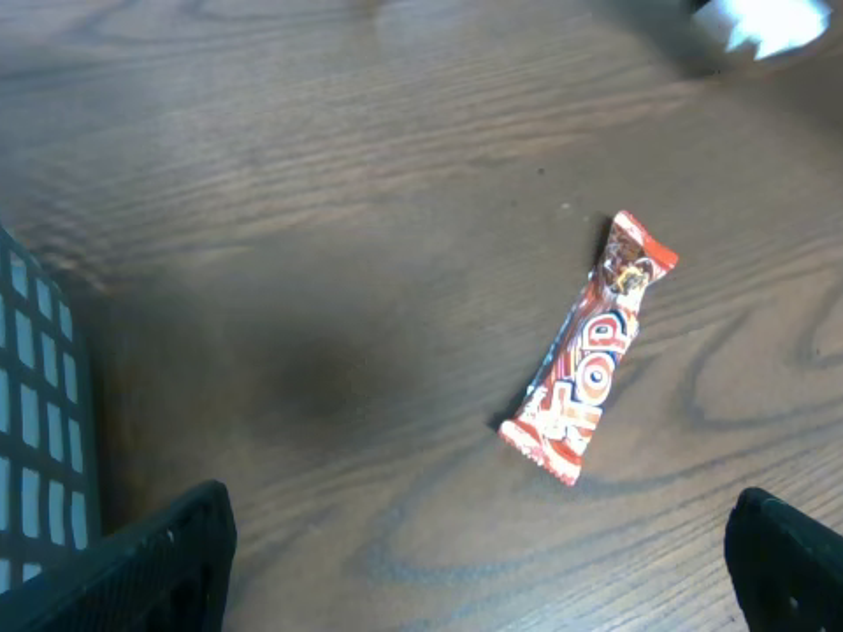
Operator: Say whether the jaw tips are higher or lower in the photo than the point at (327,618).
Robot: higher
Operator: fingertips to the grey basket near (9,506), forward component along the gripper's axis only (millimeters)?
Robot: approximately 79 mm
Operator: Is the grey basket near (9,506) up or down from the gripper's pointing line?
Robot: down
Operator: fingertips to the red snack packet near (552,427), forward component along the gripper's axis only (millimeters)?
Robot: approximately 206 mm
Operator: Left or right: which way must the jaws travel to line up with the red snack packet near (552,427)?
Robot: right
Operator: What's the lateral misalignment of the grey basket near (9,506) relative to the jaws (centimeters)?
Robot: left by 16.8 cm
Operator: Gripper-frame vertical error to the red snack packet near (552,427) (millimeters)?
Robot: down by 137 mm
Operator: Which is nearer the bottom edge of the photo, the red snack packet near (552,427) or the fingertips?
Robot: the fingertips
